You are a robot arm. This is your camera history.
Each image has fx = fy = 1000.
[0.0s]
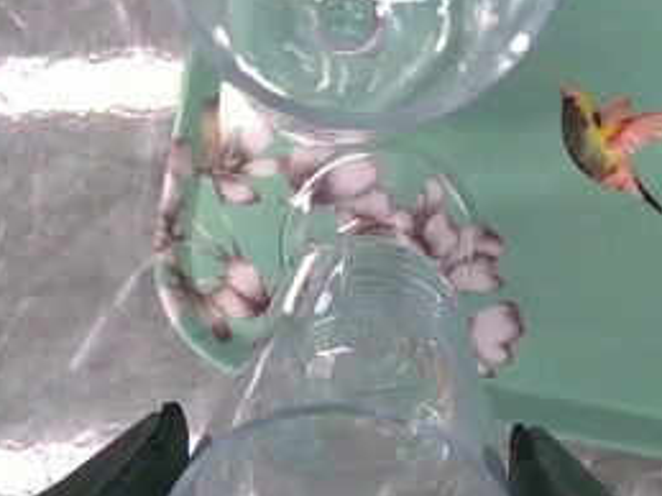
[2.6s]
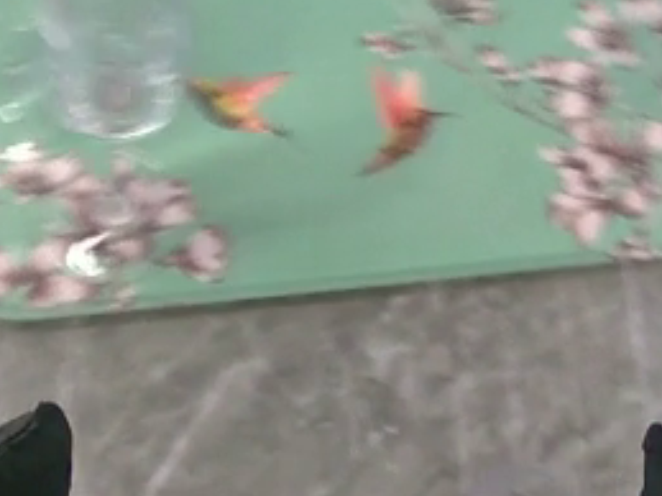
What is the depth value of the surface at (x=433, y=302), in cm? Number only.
50.5
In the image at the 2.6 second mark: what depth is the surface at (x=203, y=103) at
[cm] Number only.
51.7
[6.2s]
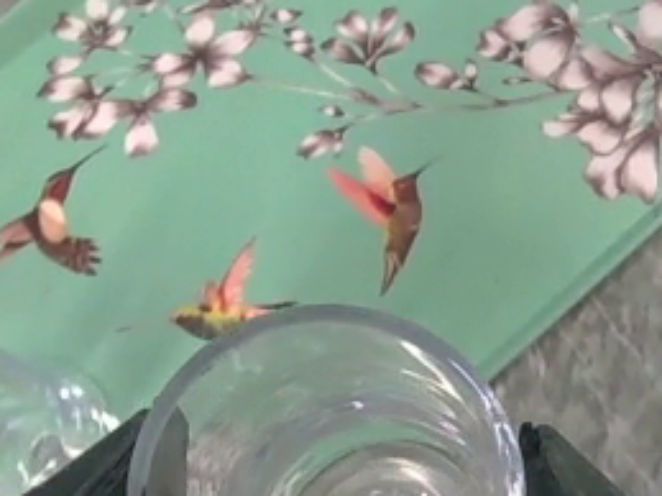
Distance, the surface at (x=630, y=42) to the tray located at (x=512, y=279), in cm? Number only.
12.9
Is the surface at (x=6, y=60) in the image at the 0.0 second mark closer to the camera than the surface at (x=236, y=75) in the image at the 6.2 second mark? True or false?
True
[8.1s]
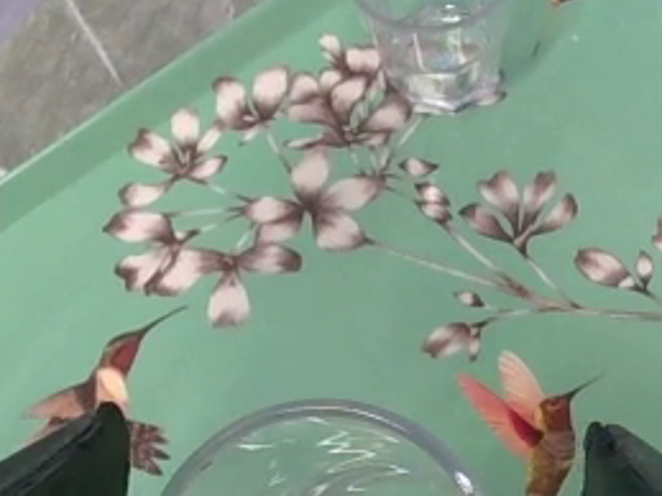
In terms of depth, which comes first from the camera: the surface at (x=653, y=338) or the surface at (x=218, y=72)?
surface at (x=653, y=338)
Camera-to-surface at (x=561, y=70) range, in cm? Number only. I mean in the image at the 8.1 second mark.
41.8
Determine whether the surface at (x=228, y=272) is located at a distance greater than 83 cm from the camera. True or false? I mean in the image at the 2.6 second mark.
False
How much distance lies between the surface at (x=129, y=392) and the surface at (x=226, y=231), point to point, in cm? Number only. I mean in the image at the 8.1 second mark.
7.6
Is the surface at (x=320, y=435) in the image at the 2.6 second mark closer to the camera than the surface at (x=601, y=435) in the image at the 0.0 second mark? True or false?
False
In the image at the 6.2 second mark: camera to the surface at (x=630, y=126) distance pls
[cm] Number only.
45.2
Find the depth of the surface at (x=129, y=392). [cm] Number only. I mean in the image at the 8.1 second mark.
39.5
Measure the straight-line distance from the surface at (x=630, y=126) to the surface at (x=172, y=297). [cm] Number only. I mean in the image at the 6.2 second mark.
22.3
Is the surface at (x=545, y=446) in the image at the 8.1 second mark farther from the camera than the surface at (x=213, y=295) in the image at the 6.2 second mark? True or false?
False
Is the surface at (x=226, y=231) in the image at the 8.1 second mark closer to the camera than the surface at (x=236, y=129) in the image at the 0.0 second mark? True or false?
False
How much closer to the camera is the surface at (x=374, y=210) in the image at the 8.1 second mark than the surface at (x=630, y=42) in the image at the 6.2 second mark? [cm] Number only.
6.1
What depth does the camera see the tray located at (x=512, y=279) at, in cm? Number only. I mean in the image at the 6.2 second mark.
43.7
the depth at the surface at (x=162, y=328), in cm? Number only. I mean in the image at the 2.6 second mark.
47.2
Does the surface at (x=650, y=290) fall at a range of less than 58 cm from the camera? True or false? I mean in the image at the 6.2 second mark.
True
